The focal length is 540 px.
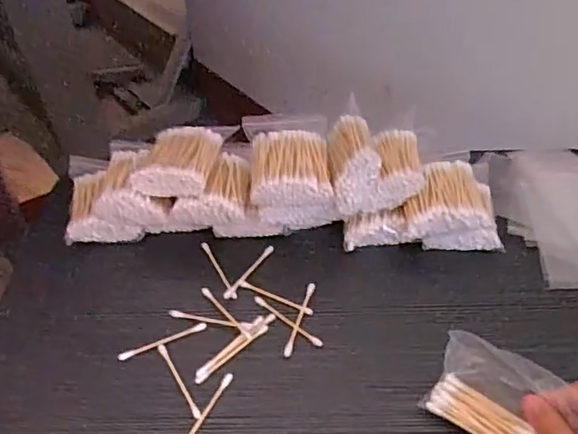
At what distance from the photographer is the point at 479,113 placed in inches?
28.93

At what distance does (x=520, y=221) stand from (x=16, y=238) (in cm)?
54.8

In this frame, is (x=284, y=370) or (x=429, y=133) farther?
(x=429, y=133)

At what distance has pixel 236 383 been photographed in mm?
478

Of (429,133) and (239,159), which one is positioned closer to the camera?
(239,159)

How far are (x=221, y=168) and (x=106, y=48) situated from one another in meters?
1.047

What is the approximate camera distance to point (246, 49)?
120.0cm

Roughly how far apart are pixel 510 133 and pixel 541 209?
0.258 meters

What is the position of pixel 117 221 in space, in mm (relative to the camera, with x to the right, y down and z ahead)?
(-154, 4, 481)

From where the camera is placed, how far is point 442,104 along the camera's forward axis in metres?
0.785

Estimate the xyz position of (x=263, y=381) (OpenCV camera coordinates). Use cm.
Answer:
(-2.3, 14.8, 48.2)

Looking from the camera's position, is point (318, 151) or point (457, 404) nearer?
point (457, 404)

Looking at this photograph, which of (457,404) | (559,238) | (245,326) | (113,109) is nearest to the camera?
(457,404)

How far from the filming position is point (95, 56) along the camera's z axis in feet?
4.477

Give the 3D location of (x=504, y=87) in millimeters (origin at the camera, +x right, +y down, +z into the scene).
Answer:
(290, -174, 722)

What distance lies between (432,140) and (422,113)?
47 millimetres

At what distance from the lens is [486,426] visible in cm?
35.8

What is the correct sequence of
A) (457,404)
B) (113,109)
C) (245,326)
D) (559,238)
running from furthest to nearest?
(113,109)
(559,238)
(245,326)
(457,404)

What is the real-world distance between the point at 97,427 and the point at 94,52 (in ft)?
3.756

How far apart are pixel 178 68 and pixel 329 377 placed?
1128mm

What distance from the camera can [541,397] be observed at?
0.347m

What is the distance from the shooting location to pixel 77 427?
1.414 ft

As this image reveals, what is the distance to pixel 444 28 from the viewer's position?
770mm
